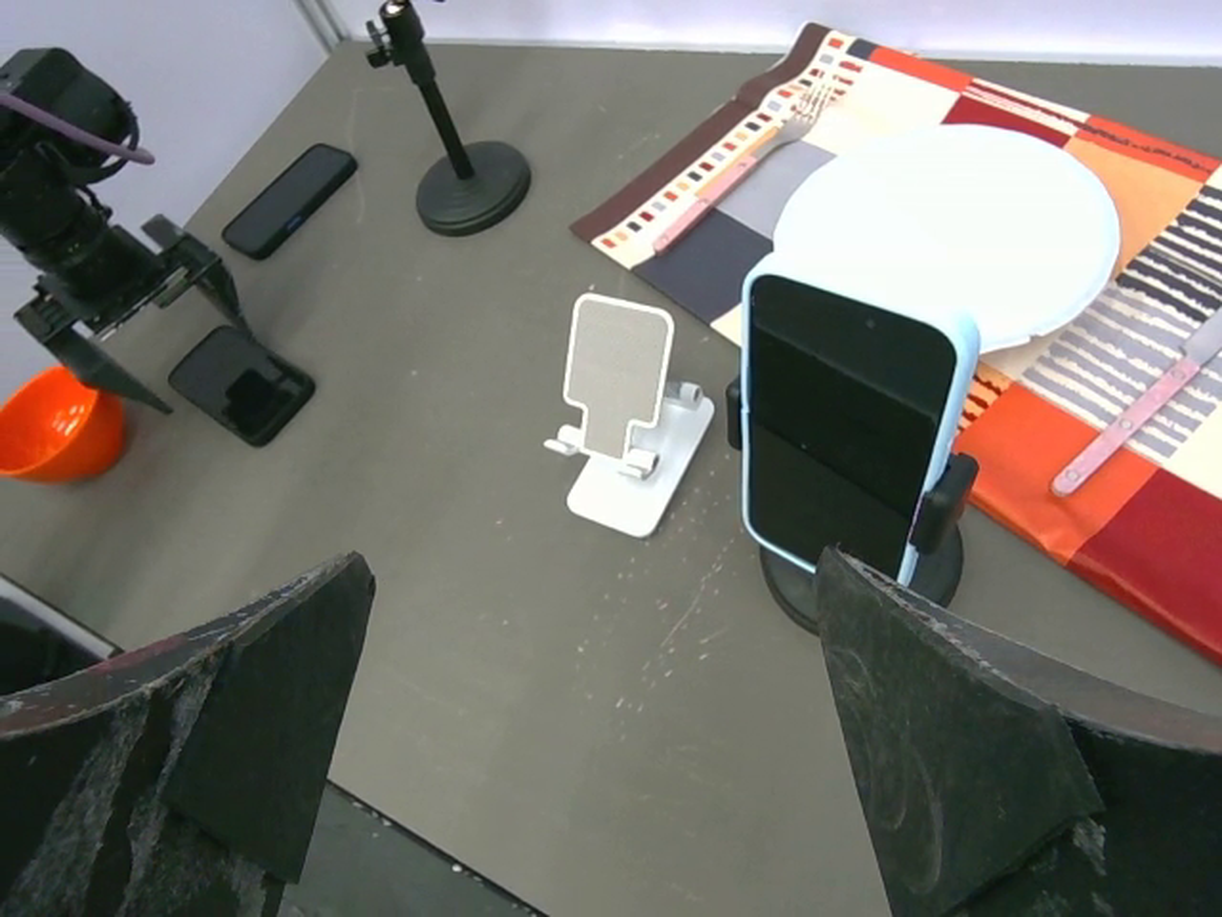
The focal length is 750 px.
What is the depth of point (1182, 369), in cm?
43.7
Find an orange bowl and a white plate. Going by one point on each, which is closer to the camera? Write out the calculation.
Orange bowl: pixel (62, 428), depth ~ 65.9 cm
White plate: pixel (982, 220), depth ~ 50.8 cm
Comparison: 50.8 < 65.9
Closer: white plate
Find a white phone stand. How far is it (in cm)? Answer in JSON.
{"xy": [642, 428], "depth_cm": 43.9}
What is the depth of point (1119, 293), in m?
0.472
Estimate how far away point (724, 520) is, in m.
0.473
